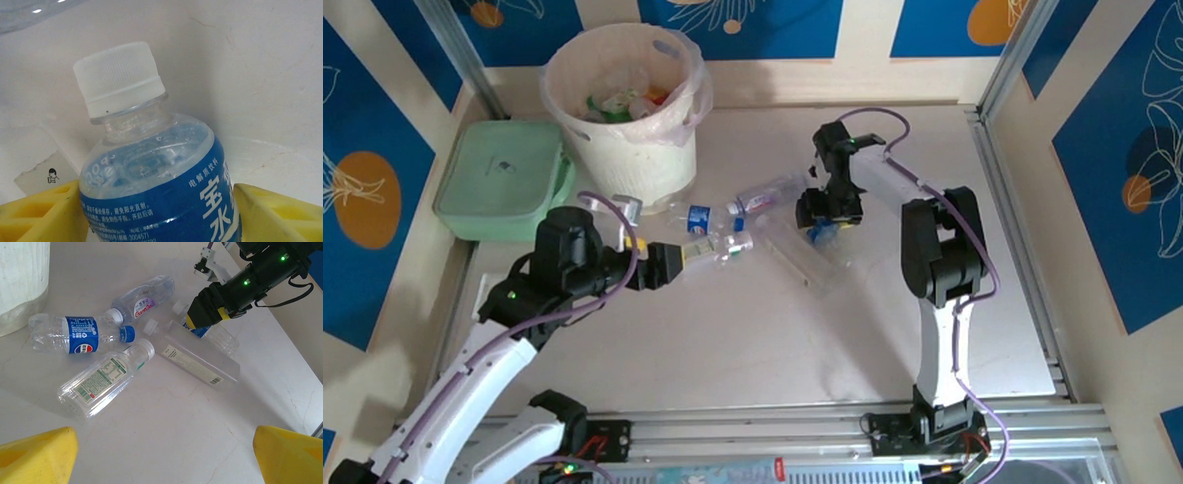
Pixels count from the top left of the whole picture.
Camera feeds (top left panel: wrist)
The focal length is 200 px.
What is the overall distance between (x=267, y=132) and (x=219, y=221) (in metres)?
0.059

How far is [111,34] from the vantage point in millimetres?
100

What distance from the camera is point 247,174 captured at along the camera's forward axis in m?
0.116

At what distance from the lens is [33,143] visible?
0.431ft

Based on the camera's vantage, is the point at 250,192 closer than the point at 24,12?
Yes

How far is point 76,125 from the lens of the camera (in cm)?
12.1

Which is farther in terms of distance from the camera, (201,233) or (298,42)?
(298,42)

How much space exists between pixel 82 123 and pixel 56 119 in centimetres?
1.7

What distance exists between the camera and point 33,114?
0.405ft

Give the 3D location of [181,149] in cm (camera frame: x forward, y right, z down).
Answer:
(7.1, 0.7, 1.0)

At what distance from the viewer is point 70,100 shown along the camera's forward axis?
0.116 metres

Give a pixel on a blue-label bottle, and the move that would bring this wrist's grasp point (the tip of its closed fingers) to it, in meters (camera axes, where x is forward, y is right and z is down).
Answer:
[151, 166], offset (-0.026, -0.004, -0.018)

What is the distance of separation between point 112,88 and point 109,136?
0.021m

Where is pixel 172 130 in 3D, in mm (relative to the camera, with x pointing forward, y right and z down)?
(79, 5, 4)

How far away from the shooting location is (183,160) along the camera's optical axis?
0.221 ft

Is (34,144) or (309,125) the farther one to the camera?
(34,144)

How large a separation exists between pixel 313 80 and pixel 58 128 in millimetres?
143

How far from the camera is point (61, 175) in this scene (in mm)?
138
